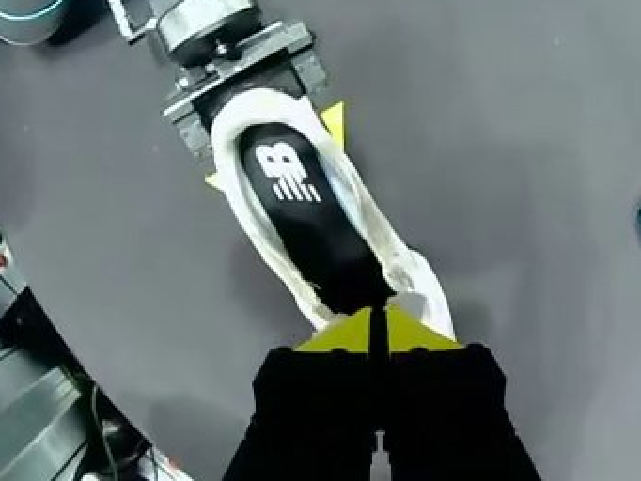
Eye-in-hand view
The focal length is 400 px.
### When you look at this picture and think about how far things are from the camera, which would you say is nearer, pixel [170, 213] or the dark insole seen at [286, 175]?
The dark insole seen at [286, 175] is in front.

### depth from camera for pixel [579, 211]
Roughly 333 mm.

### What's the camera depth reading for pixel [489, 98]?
About 319 mm.

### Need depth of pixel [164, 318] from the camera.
387 mm from the camera.

